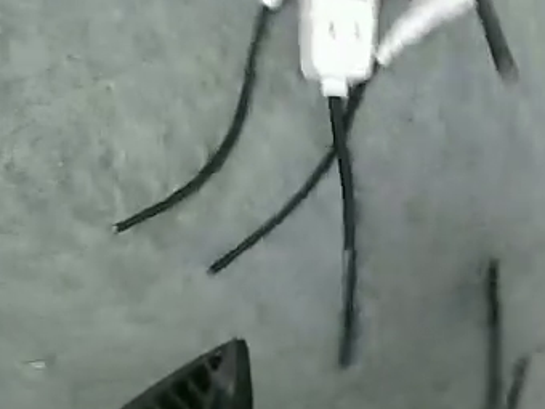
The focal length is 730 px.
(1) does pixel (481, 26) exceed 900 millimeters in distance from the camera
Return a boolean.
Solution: False
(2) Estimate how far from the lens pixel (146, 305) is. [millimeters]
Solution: Around 306 millimeters.
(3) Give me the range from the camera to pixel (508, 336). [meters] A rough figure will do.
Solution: Around 0.36 meters.
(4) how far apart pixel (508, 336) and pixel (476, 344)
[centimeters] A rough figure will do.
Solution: Around 2 centimeters.
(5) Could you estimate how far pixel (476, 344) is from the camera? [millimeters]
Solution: Around 358 millimeters.
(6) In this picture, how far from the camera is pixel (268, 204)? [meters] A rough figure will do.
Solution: Around 0.33 meters.
